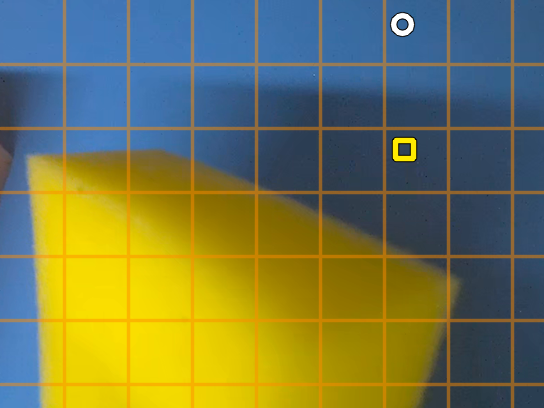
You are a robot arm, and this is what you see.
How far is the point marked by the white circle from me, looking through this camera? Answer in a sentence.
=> Its depth is about 6.2 inches.
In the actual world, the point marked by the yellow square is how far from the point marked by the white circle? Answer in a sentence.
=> It comes to 1.6 inches.
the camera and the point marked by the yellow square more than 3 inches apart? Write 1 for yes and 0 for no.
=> 1
